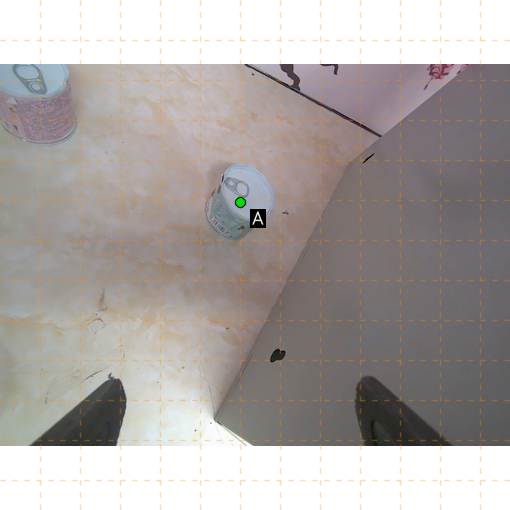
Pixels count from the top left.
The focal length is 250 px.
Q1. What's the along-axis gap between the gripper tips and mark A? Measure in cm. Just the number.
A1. 23.3

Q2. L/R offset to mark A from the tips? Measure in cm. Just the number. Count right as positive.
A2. 0.7

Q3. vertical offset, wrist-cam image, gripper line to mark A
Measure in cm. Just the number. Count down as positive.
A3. -0.5

